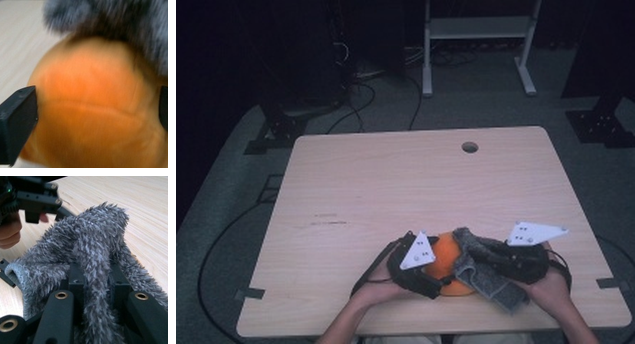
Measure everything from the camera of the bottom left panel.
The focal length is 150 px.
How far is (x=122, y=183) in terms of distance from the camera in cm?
47.8

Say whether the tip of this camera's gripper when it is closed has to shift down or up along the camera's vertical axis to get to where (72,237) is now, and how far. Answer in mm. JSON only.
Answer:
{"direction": "up", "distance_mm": 20}

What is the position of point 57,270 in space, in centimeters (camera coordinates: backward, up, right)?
(-9.2, -0.6, -1.6)

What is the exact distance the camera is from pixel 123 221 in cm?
9.7

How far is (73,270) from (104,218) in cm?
3.7

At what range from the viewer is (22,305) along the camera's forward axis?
207mm

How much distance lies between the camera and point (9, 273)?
10.3cm

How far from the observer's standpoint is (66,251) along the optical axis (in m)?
0.095

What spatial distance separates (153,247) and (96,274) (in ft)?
0.742

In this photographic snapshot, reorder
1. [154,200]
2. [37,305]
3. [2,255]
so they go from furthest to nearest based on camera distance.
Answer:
[154,200] > [2,255] > [37,305]

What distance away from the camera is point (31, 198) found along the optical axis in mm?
164

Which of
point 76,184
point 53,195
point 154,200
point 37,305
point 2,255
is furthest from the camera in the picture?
point 76,184

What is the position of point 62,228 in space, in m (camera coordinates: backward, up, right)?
(-0.092, 0.019, -0.013)

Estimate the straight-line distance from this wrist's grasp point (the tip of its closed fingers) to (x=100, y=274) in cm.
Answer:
3.2

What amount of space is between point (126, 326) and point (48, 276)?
0.162 ft

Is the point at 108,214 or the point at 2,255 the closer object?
the point at 108,214

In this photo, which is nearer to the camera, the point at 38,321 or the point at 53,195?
the point at 38,321

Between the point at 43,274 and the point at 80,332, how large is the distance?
37mm

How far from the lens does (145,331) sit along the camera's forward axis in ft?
0.178

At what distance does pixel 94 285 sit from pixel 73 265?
0.019 meters

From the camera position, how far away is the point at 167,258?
9.95 inches

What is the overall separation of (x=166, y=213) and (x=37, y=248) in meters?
0.339

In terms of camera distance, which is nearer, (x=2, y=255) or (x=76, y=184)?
(x=2, y=255)

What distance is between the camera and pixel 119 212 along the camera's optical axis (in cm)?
9.7

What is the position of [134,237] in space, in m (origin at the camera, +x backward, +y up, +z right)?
(-0.293, 0.042, 0.095)

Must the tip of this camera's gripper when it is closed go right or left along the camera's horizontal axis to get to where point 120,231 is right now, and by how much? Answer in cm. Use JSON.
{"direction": "right", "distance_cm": 1.9}

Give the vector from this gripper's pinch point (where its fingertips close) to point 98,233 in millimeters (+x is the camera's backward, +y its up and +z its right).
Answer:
(24, 22, 4)
